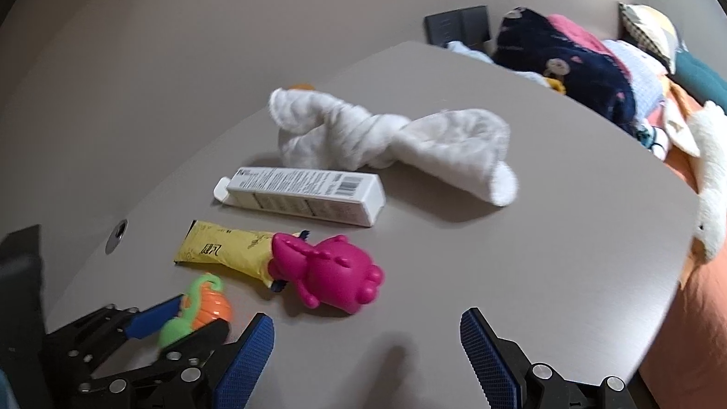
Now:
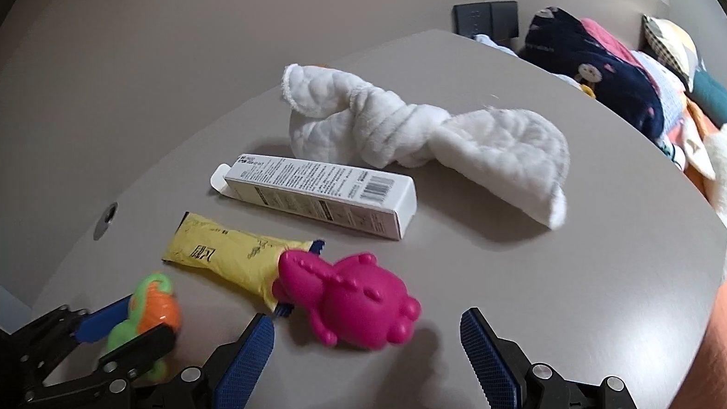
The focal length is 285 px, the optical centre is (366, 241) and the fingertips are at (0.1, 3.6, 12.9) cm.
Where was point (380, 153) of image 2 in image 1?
[351, 158]
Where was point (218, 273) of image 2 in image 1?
[225, 264]
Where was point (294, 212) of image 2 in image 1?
[285, 212]
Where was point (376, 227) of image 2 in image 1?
[350, 217]
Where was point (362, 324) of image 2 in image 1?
[336, 287]
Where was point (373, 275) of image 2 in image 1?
[343, 248]
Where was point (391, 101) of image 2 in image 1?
[357, 114]
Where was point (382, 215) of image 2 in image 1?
[353, 206]
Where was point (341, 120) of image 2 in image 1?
[319, 133]
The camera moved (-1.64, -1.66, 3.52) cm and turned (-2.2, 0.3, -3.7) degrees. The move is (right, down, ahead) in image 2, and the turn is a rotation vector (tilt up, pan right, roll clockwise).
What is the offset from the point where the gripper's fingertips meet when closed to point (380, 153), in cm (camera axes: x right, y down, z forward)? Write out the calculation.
Match in image 1: (351, 158)
Lens distortion: small
With the camera's turn undone = (351, 158) rotated by (2.2, -0.3, 3.7) degrees = (355, 145)
Disparity in x = 355 - 380 = -25 px
Pixels from centre = 355 - 366 = -11 px
Depth = (focal length * move right - pixels from centre * move ahead) / disparity = (285 * (-1.64) - (-11) * 3.52) / (-25) = (-467.4 - (-38.72)) / (-25) = -428.68 / (-25) = 17.1 cm
Right of the camera = (x - centre x) * depth / focal length = (380 - 366) * 17.1 / 285 = 0.8 cm
Down from the camera = (y - centre y) * depth / focal length = (153 - 241) * 17.1 / 285 = -5.3 cm
From the fingertips = (right, down, depth) - fingertips = (0.8, -5.3, 17.1) - (0.1, 3.6, 12.9) = (0.7, -8.9, 4.2) cm
Between the fingers? no
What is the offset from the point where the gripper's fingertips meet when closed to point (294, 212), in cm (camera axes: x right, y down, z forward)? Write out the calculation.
Match in image 1: (285, 212)
Lens distortion: small
With the camera's turn undone = (285, 212) rotated by (2.2, -0.3, 3.7) degrees = (285, 196)
Disparity in y = 196 - 212 = -16 px
Pixels from centre = 196 - 241 = -45 px
Depth = (focal length * move down - pixels from centre * move ahead) / disparity = (285 * (-1.66) - (-45) * 3.52) / (-16) = (-473.1 - (-158.4)) / (-16) = -314.7 / (-16) = 19.7 cm
Right of the camera = (x - centre x) * depth / focal length = (294 - 366) * 19.7 / 285 = -5.0 cm
Down from the camera = (y - centre y) * depth / focal length = (212 - 241) * 19.7 / 285 = -2.0 cm
From the fingertips = (right, down, depth) - fingertips = (-5.0, -2.0, 19.7) - (0.1, 3.6, 12.9) = (-5.1, -5.6, 6.8) cm
Between the fingers? no
